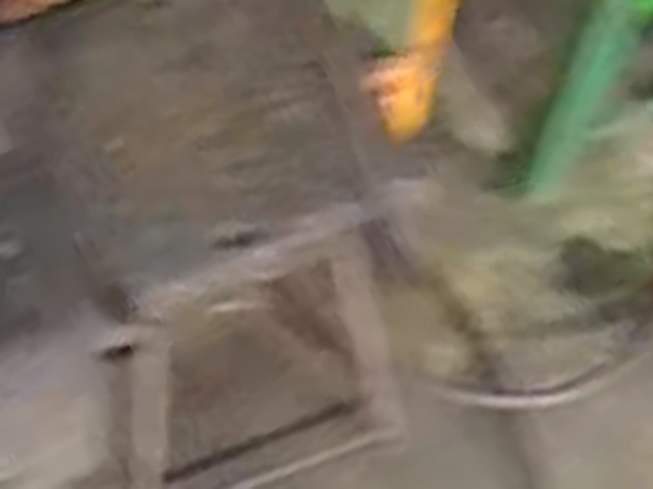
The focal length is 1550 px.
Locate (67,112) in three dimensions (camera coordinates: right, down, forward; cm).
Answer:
(-17.3, -8.8, 102.5)

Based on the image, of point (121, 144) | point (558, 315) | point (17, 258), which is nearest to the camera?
point (17, 258)

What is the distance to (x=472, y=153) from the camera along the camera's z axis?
1569mm

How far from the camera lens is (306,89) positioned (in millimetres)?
1071

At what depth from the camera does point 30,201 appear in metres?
0.974

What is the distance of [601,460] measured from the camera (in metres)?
1.455

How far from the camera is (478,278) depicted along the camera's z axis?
63.38 inches

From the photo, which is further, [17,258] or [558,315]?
[558,315]

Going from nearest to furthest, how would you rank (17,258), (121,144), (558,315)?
(17,258)
(121,144)
(558,315)

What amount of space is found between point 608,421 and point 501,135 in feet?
1.153

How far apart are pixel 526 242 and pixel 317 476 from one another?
0.362m

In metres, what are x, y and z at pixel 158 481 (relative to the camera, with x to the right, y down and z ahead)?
(-0.153, 0.216, 1.416)

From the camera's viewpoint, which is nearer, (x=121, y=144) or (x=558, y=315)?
(x=121, y=144)

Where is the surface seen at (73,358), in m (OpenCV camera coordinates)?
(-0.148, 0.067, 0.905)

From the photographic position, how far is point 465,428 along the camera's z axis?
140.8cm

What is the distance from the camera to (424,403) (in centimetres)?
141.6

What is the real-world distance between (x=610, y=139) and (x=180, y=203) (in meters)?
0.657

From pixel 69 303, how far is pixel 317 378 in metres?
0.503

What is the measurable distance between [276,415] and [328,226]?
43.1 centimetres

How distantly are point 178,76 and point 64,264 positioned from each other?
17.8 centimetres

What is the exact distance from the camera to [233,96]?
1066mm

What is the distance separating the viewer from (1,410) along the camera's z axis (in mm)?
881
